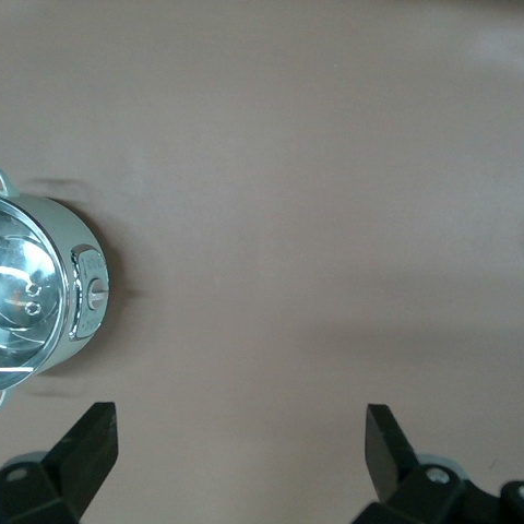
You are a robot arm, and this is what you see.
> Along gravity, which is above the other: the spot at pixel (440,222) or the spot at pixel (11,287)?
spot at pixel (11,287)
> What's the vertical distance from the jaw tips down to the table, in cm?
45.3
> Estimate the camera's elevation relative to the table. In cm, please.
61.1
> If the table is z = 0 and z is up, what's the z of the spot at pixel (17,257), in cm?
5.1
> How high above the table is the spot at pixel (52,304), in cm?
5.4
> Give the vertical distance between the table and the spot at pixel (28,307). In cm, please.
5.0
